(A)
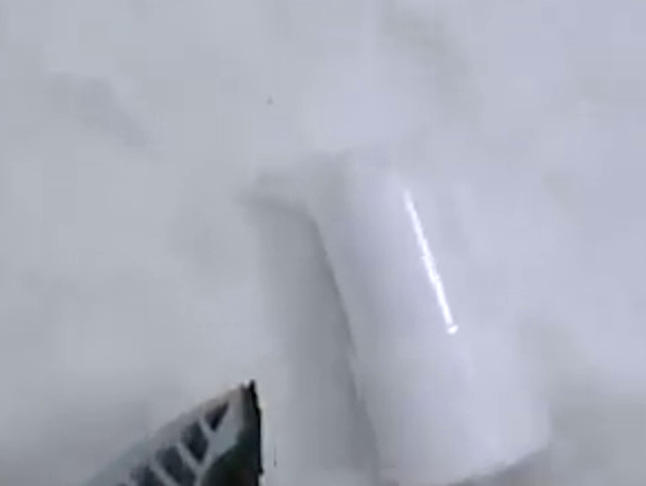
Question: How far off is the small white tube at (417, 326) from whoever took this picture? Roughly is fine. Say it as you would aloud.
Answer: one hundred forty-four millimetres

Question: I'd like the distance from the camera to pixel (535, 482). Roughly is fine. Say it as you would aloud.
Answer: one hundred fifty-three millimetres

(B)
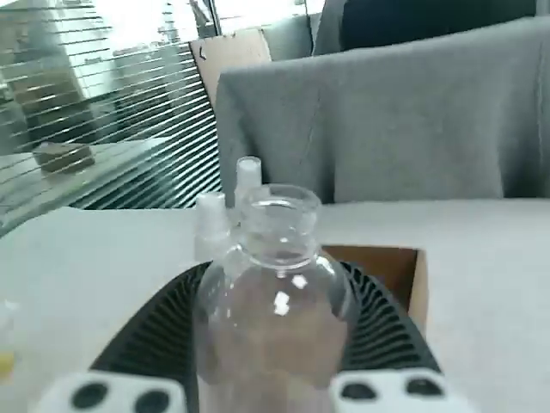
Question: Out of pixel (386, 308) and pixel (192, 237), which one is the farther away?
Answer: pixel (192, 237)

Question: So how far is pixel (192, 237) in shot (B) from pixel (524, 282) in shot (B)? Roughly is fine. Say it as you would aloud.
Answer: three hundred seventy-nine millimetres

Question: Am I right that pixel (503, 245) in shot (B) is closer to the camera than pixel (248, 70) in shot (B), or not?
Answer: yes

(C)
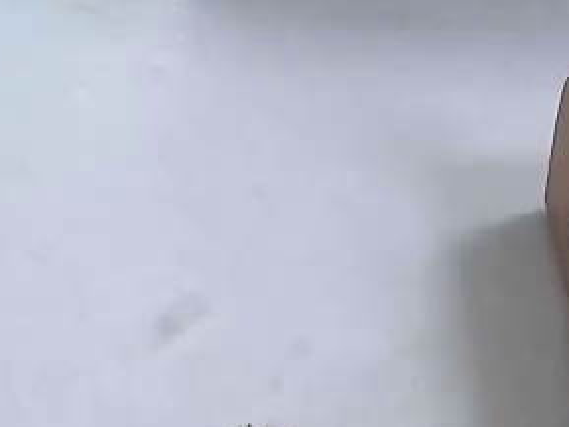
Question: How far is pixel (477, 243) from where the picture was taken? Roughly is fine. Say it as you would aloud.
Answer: three hundred thirty-three millimetres

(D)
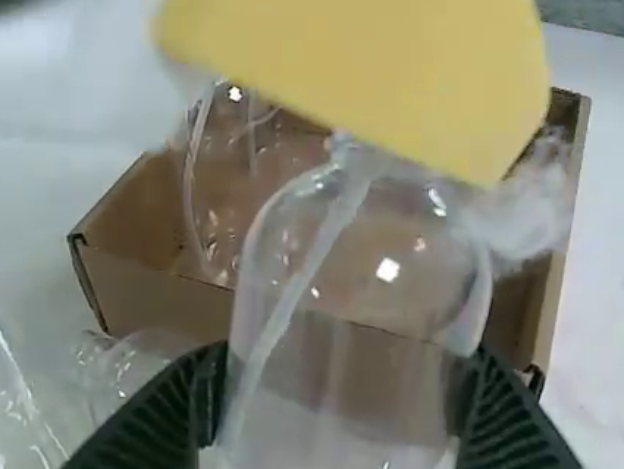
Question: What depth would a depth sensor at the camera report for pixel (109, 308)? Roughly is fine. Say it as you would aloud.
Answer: two hundred fifty-five millimetres

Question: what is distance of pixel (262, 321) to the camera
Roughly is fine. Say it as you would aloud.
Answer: one hundred thirty-three millimetres

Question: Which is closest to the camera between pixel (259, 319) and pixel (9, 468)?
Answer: pixel (259, 319)

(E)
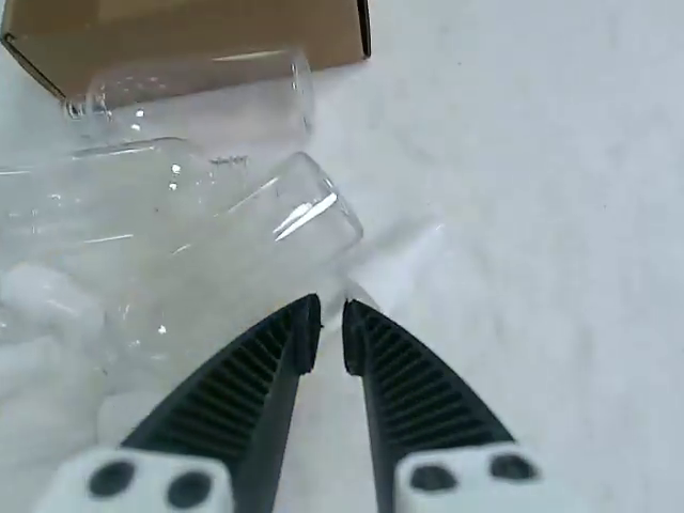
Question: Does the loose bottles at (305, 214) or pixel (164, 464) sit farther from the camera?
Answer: the loose bottles at (305, 214)

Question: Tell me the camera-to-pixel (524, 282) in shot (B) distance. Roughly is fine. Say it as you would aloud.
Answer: three hundred twenty-four millimetres

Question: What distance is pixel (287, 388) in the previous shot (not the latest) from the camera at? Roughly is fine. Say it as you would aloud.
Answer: one hundred thirty-seven millimetres

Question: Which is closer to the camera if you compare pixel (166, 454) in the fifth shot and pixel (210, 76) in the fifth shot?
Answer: pixel (166, 454) in the fifth shot

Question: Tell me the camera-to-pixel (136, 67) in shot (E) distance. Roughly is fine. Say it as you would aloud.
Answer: two hundred thirty-three millimetres

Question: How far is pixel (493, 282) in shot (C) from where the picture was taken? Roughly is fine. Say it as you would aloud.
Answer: three hundred sixteen millimetres

